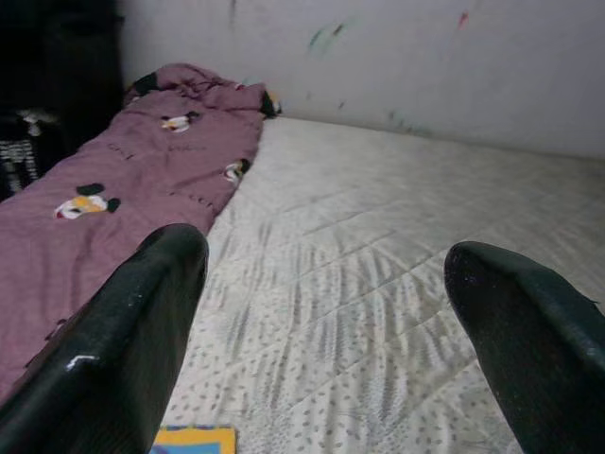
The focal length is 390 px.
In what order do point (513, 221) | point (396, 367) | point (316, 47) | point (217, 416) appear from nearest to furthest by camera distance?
point (217, 416) → point (396, 367) → point (513, 221) → point (316, 47)

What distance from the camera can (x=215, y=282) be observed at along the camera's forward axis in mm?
633

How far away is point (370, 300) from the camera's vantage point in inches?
25.22

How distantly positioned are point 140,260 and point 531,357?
76mm

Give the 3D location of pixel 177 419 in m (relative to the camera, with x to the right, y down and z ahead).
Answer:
(-0.145, 0.221, 0.439)

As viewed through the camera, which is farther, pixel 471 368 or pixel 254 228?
pixel 254 228

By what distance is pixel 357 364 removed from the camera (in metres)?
0.530

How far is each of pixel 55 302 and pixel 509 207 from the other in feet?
3.297

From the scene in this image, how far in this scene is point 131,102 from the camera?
48.13 inches

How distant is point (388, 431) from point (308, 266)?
30.9cm

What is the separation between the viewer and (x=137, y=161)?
0.910 m

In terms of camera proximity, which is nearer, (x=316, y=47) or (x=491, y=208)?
(x=491, y=208)

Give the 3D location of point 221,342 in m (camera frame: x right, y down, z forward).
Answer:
(-0.114, 0.161, 0.534)

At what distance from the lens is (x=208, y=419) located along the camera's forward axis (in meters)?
0.444

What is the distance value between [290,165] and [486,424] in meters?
0.743

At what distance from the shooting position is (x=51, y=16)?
3.064 feet

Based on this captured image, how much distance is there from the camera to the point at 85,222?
705 mm

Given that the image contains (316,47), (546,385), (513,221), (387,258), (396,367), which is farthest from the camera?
(316,47)

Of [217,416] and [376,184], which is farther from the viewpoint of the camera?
[376,184]

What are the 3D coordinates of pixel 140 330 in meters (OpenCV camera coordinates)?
(-0.027, 0.017, 0.063)

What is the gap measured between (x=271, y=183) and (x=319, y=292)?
15.02 inches

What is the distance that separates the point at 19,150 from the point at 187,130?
522 millimetres

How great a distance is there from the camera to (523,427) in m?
0.072
